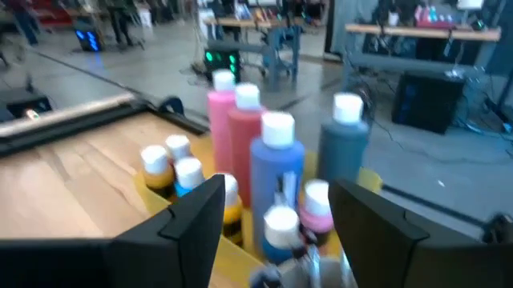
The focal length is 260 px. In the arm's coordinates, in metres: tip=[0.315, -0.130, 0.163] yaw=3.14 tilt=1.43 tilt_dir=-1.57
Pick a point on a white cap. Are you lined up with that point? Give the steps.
White cap: pixel (276, 120)
Where the gripper would land, going straight down: (279, 277)
Offset right in the picture ≈ 0.007 m
Offset up in the picture ≈ 0.118 m
Picture right, in the arm's axes = (cos(yaw), sin(yaw)) = (cos(3.14), sin(3.14)) = (-1.000, 0.002)
Picture up, in the arm's axes = (-sin(yaw), cos(yaw)) = (-0.002, -1.000)
Move = offset right · picture right + offset up · picture up = 0.007 · (-1.000, 0.002) + 0.118 · (-0.002, -1.000) = (-0.007, -0.118) m
Goal = tip + move = (0.315, -0.130) + (-0.007, -0.118) = (0.308, -0.248) m
Distance to move = √((-0.007)² + (-0.118)²) = 0.118 m
Lined up (within 0.02 m)? 0.118 ≥ 0.02, so no
